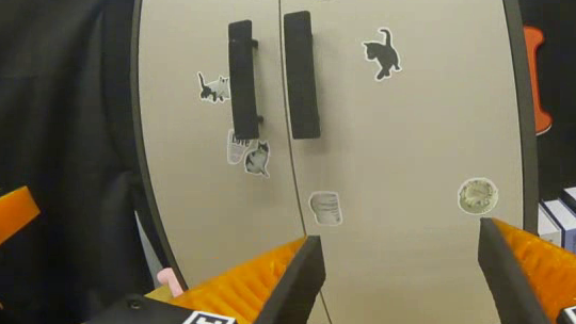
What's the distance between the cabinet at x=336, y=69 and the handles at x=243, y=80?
100 mm
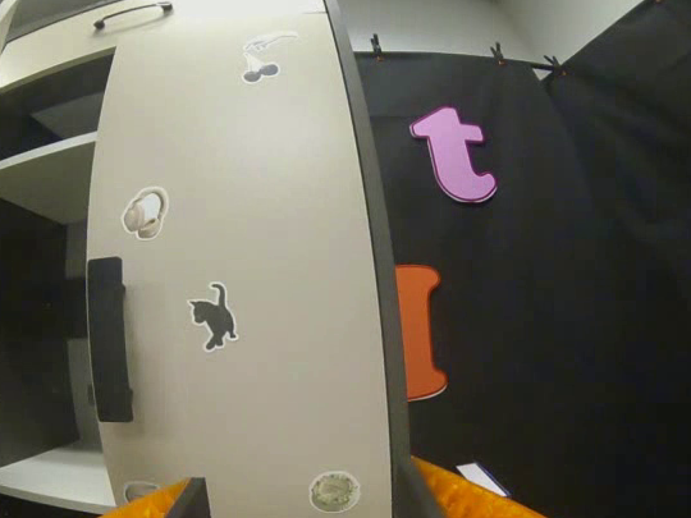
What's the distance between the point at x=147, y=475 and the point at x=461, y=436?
657 mm
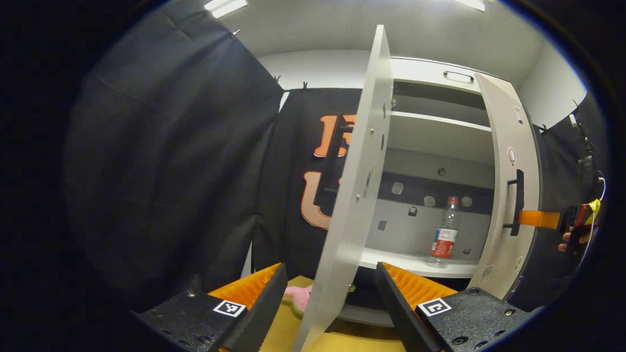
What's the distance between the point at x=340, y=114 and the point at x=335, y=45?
1507 mm
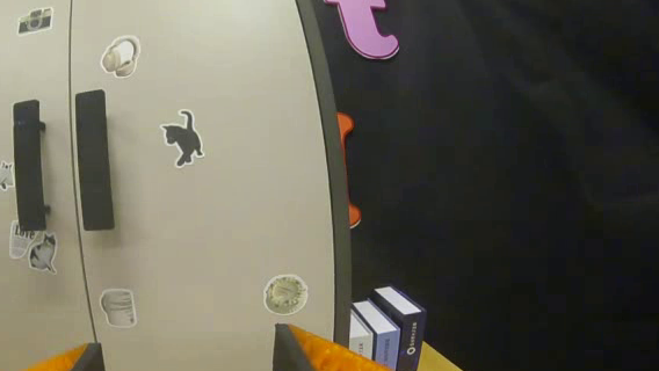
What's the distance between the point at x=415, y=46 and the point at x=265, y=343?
843 mm
